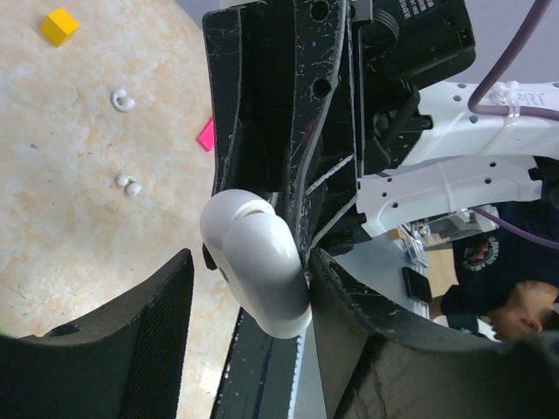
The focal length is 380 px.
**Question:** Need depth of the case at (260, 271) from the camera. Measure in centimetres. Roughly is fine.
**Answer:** 12

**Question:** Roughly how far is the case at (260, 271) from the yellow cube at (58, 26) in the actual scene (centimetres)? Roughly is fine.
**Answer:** 41

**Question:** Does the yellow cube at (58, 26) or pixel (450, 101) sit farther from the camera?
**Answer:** yellow cube at (58, 26)

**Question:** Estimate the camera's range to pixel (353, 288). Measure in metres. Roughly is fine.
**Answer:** 0.11

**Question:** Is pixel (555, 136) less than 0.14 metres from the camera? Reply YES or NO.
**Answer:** NO

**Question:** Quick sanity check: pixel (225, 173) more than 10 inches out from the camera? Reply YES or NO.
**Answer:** NO

